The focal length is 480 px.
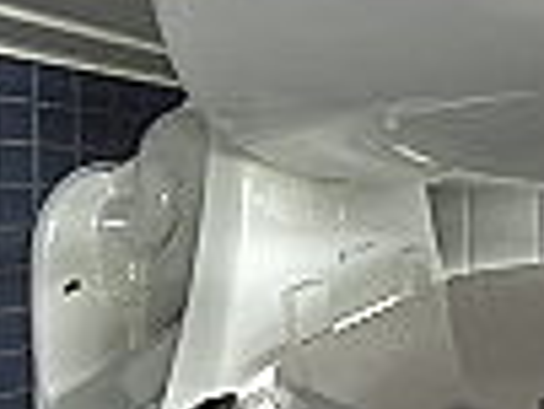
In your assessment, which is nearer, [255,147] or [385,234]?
[255,147]

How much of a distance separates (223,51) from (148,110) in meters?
0.53

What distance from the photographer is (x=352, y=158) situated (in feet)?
0.95

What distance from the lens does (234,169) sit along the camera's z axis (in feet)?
1.08

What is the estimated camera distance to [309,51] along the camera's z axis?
8.87 inches

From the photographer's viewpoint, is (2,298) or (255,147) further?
(2,298)

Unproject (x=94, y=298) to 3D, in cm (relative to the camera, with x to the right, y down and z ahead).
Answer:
(-22.1, 11.8, 60.8)

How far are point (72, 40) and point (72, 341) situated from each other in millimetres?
392

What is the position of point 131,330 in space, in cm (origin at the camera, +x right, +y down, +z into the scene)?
(-18.1, 16.5, 62.8)

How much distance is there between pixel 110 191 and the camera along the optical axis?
0.63 m

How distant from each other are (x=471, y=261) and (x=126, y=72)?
0.55 meters

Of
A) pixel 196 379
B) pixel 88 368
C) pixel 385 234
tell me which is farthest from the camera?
pixel 88 368

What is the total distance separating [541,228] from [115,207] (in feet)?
1.70

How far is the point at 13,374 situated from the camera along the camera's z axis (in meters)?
0.61

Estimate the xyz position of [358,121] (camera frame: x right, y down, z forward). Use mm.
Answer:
(44, -42, 245)

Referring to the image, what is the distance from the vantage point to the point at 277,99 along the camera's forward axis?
0.26 m

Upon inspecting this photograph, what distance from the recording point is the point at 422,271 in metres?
0.44

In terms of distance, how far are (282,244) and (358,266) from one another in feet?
0.26

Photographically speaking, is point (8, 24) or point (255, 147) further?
point (8, 24)

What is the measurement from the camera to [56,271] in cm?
58.7

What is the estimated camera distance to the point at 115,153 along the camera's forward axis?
72.2 cm

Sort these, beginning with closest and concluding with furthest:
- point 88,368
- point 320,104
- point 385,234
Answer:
point 320,104, point 385,234, point 88,368

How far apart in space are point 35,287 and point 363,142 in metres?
0.48
